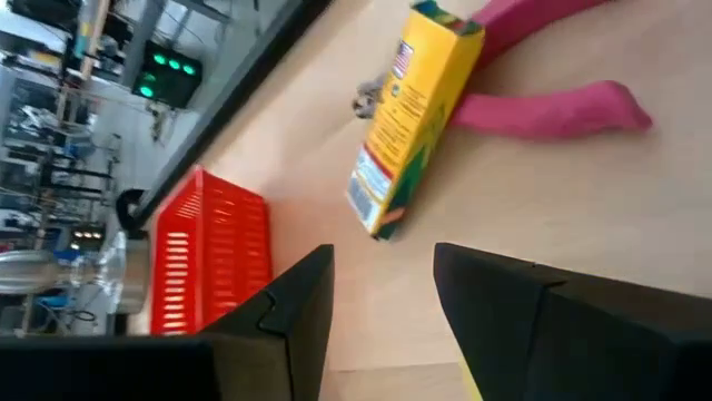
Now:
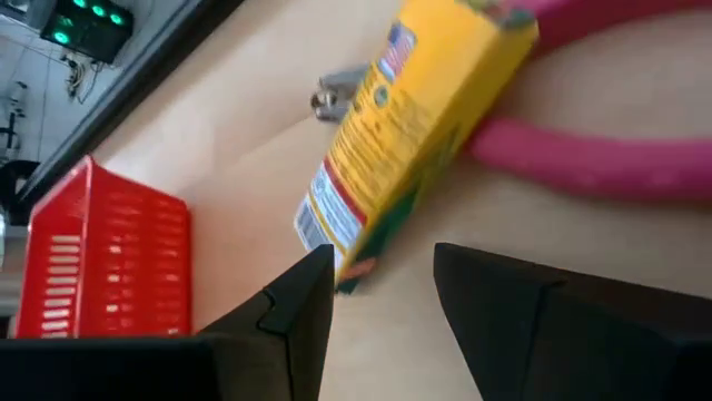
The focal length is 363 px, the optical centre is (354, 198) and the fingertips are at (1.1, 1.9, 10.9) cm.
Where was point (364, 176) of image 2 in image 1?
[389, 146]
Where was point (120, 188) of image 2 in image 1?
[221, 188]
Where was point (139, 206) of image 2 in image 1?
[233, 202]
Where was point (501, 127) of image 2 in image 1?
[472, 99]
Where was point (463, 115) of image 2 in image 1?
[446, 94]
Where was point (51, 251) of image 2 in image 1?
[169, 245]
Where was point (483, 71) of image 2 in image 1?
[453, 65]
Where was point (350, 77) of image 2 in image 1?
[380, 82]
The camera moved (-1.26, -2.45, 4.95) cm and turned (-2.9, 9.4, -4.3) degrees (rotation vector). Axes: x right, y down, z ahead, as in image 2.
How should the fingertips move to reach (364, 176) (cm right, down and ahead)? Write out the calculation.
In image 1: (389, 146)
Lens distortion: small
With the camera's turn undone = (389, 146) rotated by (2.9, -9.4, 4.3) degrees = (334, 128)
Parallax in y = 128 - 176 = -48 px
Pixels from centre = 128 - 198 = -70 px
Depth = (focal length · move down - pixels from centre · move ahead) / parallax = (363 · (-2.45) - (-70) · 4.95) / (-48) = (-889.35 - (-346.5)) / (-48) = -542.85 / (-48) = 11.3 cm
Right of the camera = (x - centre x) · depth / focal length = (364 - 354) · 11.3 / 363 = 0.3 cm
Down from the camera = (y - centre y) · depth / focal length = (176 - 198) · 11.3 / 363 = -0.7 cm
From the fingertips = (right, down, depth) - fingertips = (0.3, -0.7, 11.3) - (1.1, 1.9, 10.9) = (-0.8, -2.6, 0.4) cm
Would the fingertips close on that exact spot? no
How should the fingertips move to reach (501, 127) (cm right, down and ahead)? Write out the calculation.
In image 1: (472, 99)
Lens distortion: small
With the camera's turn undone = (472, 99) rotated by (2.9, -9.4, 4.3) degrees = (418, 90)
Parallax in x = 418 - 501 = -83 px
Pixels from centre = 418 - 354 = 64 px
Depth = (focal length · move right - pixels from centre · move ahead) / parallax = (363 · (-1.26) - 64 · 4.95) / (-83) = (-457.38 - 316.8) / (-83) = -774.18 / (-83) = 9.3 cm
Right of the camera = (x - centre x) · depth / focal length = (501 - 354) · 9.3 / 363 = 3.8 cm
Down from the camera = (y - centre y) · depth / focal length = (127 - 198) · 9.3 / 363 = -1.8 cm
From the fingertips = (right, down, depth) - fingertips = (3.8, -1.8, 9.3) - (1.1, 1.9, 10.9) = (2.7, -3.7, -1.6) cm
Would the fingertips close on that exact spot? no
